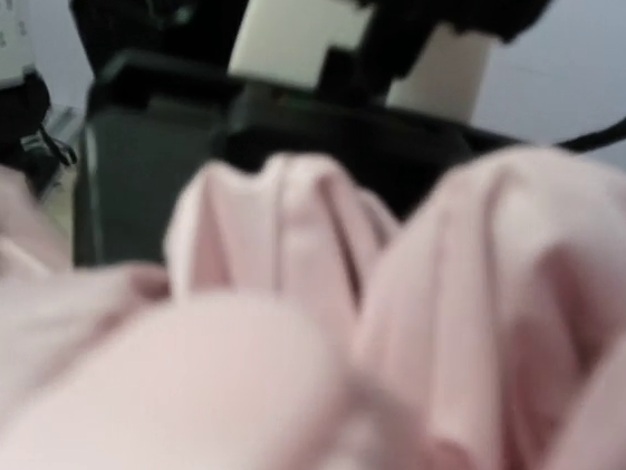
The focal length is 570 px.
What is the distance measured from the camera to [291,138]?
0.095m

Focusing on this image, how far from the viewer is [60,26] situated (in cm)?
63.9

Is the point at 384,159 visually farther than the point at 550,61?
No

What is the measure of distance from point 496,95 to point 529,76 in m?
0.046

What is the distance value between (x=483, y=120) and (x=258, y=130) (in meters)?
0.642

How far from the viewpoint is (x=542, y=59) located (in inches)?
25.02

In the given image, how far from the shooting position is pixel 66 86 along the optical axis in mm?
679

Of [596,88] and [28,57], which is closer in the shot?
[28,57]

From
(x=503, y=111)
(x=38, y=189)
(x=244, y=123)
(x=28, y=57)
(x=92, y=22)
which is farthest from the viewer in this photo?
(x=503, y=111)

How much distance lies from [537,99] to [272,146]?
65.5 cm

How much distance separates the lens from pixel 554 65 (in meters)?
0.640

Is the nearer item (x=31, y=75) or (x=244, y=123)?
(x=244, y=123)

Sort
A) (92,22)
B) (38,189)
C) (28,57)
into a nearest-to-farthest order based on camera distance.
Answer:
(92,22)
(28,57)
(38,189)

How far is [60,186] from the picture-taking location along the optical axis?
0.555m

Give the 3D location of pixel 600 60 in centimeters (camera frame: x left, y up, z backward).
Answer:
(-34.9, 21.1, -63.4)

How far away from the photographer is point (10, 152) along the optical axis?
45.1cm

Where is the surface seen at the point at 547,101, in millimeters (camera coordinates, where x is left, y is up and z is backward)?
(-290, 165, -667)

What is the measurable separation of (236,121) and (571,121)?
2.267 ft

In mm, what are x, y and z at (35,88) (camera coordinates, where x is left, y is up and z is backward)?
(220, 117, -417)

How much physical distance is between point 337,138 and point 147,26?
121 mm

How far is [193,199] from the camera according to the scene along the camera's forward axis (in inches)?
2.91

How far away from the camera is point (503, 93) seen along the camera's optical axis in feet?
2.173

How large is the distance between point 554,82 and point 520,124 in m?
0.067
